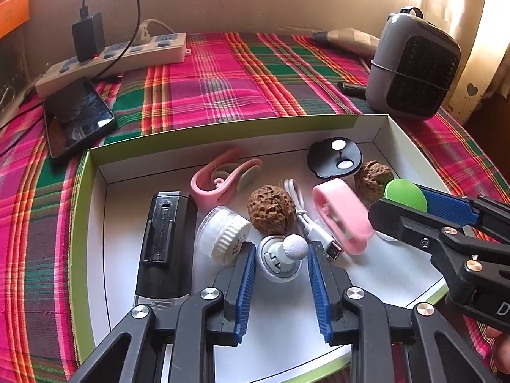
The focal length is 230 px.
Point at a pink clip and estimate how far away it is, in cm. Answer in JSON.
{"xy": [339, 206], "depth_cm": 13.5}
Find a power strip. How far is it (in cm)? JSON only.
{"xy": [168, 48], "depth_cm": 24.0}
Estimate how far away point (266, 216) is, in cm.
12.2
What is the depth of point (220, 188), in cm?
13.0
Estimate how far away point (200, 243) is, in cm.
10.6
